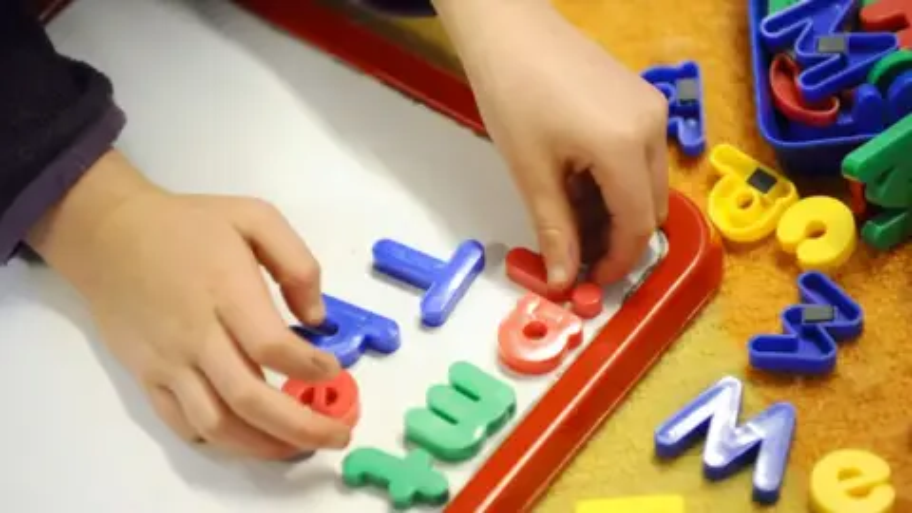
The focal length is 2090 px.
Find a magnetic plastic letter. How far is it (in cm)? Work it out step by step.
Position in the image: (732, 437)
Edges: (671, 417), (787, 456)
Span in the image = sqrt((787 - 671)^2 + (456 - 417)^2) = 122 px
Actual span: about 3.7 cm
Distance = focal length * actual span / span in the image = 2090 * 3.7 / 122 = 63.4 cm
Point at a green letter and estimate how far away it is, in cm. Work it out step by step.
Position in the image: (460, 413)
Edges: (417, 443), (504, 384)
Span in the image = sqrt((504 - 417)^2 + (443 - 384)^2) = 105 px
Actual span: about 3.2 cm
Distance = focal length * actual span / span in the image = 2090 * 3.2 / 105 = 63.7 cm
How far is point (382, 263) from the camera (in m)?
0.682
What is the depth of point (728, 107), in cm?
72.8
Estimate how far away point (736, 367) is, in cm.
65.3
